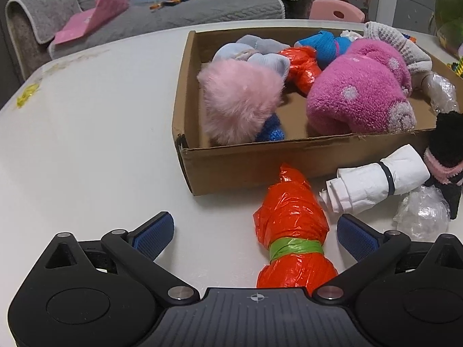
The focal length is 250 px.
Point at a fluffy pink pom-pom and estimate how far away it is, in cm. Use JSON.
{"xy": [241, 92], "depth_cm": 16.4}
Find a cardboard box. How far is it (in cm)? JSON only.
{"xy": [211, 168], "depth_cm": 14.9}
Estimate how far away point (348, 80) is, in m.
0.164
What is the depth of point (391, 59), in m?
0.188
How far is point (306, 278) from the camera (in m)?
0.101
